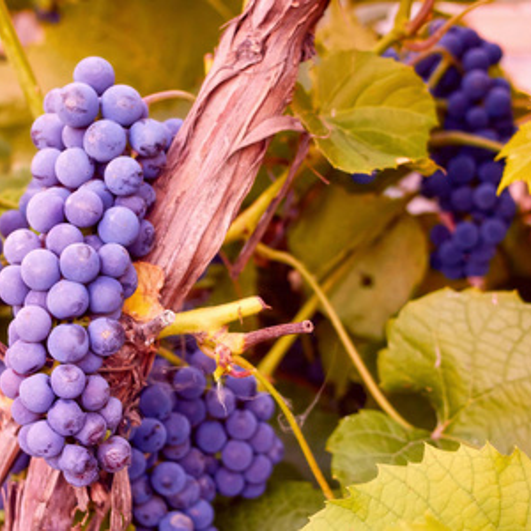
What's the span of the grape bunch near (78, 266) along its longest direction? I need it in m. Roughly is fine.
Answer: 0.15 m
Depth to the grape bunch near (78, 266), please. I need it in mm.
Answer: 338 mm
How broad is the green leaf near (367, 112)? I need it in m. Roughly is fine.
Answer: 0.06 m
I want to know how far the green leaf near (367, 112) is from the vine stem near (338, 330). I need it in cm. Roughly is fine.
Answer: 11 cm
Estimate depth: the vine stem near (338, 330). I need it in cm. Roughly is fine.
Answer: 48 cm
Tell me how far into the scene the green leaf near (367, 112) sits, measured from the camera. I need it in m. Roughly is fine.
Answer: 0.45 m
